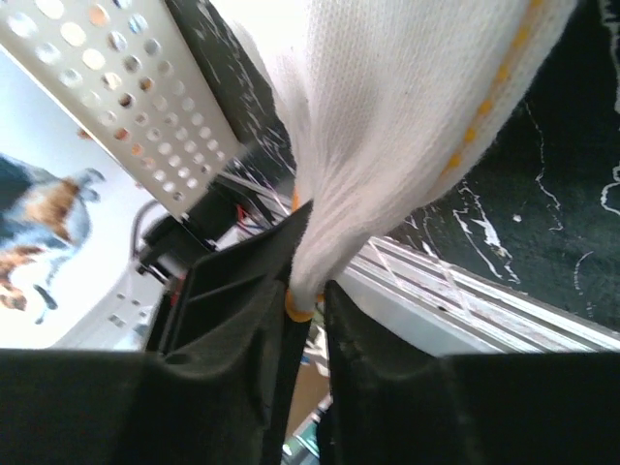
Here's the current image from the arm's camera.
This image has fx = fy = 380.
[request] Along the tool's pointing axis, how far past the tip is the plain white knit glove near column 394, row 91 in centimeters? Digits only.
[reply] 1.3
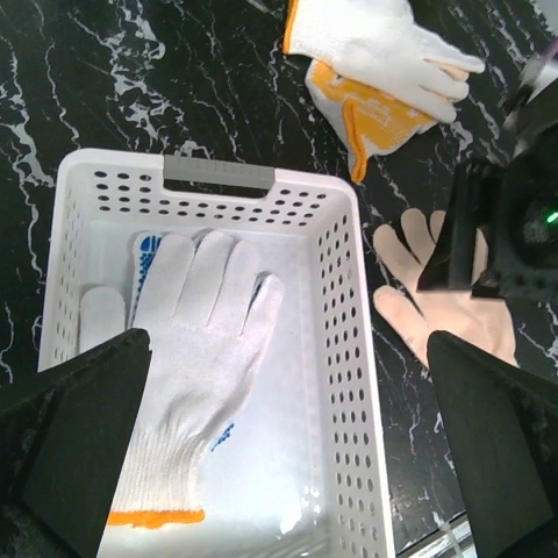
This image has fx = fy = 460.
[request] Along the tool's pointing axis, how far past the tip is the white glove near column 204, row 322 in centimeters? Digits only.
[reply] 12.3
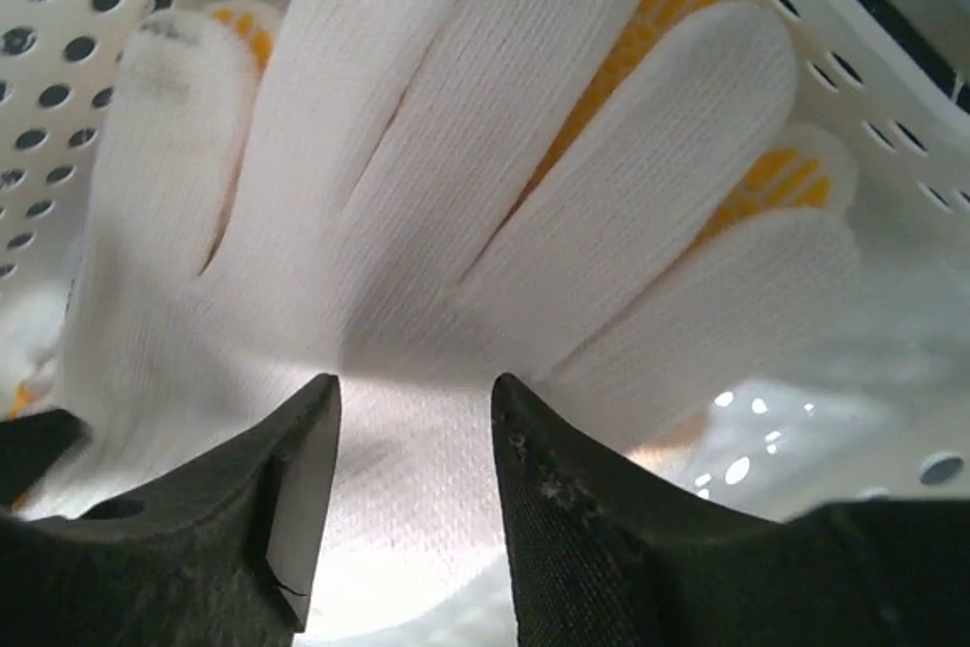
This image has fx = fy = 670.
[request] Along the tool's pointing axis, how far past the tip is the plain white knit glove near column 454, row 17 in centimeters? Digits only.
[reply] 3.0
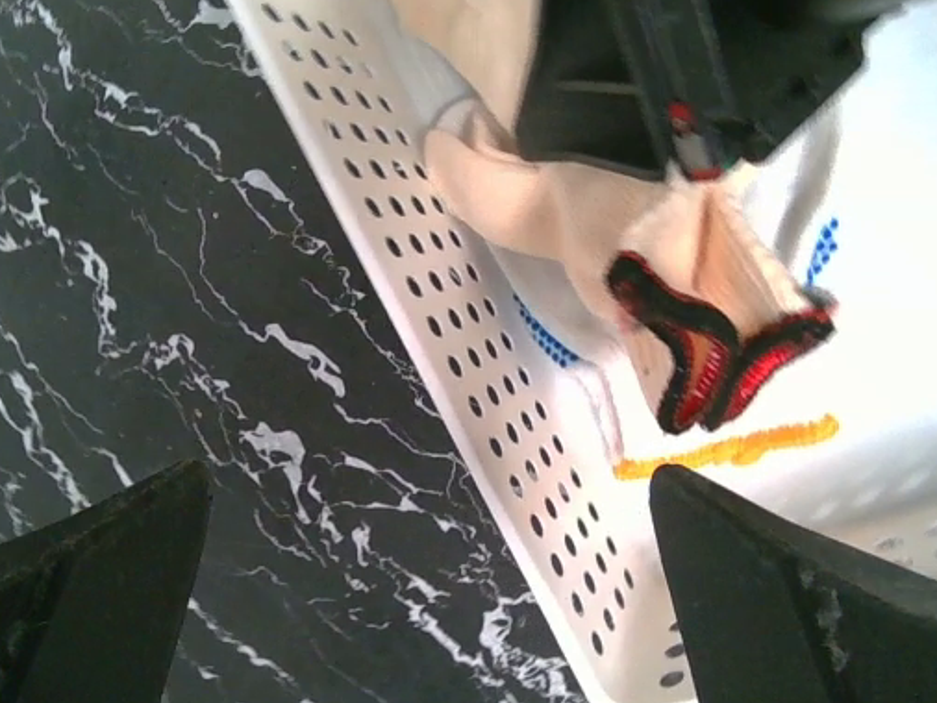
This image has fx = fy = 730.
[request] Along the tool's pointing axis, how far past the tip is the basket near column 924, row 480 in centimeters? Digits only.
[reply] 5.7
